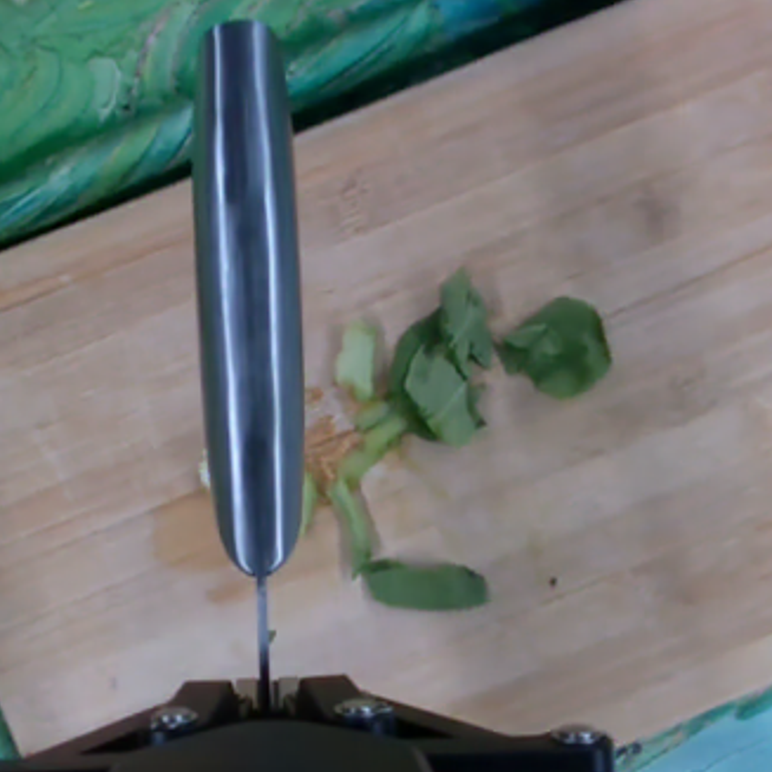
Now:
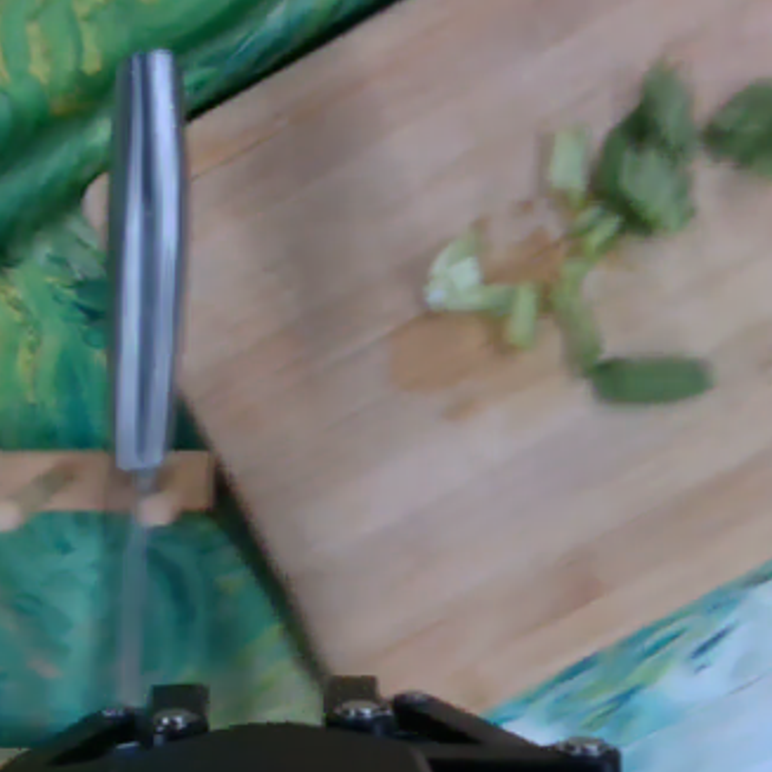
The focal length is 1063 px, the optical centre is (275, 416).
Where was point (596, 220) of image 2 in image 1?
[381, 419]
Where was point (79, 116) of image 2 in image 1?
out of view
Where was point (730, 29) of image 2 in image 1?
[542, 238]
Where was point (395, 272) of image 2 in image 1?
[171, 444]
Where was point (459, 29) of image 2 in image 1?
hidden
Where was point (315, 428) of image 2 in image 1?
[68, 598]
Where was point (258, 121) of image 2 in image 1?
[40, 274]
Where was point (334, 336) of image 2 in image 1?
[98, 505]
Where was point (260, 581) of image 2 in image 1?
[2, 745]
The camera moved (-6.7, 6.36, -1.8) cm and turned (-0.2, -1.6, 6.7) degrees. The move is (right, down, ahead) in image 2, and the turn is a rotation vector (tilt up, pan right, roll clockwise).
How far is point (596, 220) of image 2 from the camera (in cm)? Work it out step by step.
Same point in image 1: (381, 419)
Lens distortion: small
With the camera's turn undone = (381, 419) rotated by (0.2, 1.6, -6.7) degrees = (410, 401)
Shift in x = 410 − 596 = -186 px
Pixels from centre = 410 − 275 = 135 px
Depth = (focal length × move right − pixels from centre × move ahead) ÷ shift = (1063 × (-6.7) − 135 × (-1.8)) ÷ (-186) = (-7122.1 − (-243)) ÷ (-186) = -6879.1 ÷ (-186) = 37.0 cm
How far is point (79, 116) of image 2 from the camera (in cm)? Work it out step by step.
Same point in image 1: out of view, so can't triangulate
Estimated depth ≈ 37.0 cm
